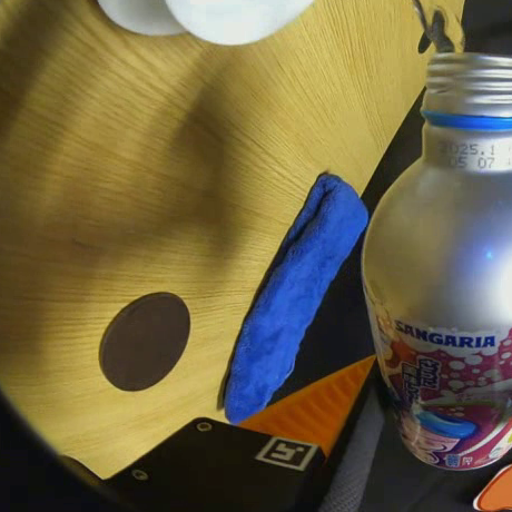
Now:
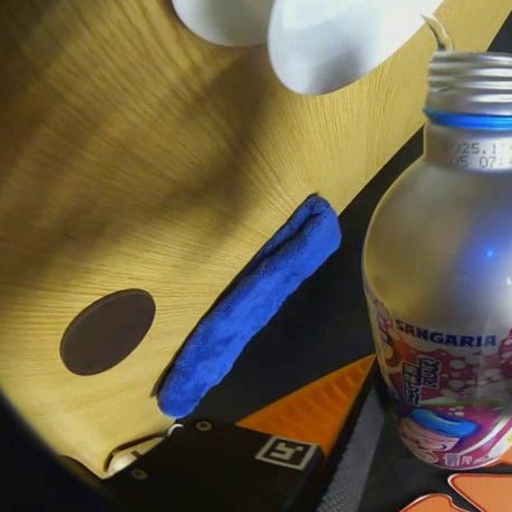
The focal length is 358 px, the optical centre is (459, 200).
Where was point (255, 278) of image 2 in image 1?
[286, 266]
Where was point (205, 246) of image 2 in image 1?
[222, 240]
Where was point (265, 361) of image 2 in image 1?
[331, 354]
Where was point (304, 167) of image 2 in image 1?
[301, 145]
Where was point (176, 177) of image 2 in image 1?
[167, 172]
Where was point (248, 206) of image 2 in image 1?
[255, 193]
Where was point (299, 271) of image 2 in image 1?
[333, 253]
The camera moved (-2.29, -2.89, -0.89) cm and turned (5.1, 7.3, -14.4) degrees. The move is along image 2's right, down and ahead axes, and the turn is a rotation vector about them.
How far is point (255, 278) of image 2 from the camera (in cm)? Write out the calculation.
Match in image 1: (286, 266)
Lens distortion: too large to triangulate
Depth ≈ 24.9 cm
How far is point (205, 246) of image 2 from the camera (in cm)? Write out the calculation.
Match in image 1: (222, 240)
Lens distortion: too large to triangulate
Depth ≈ 17.7 cm
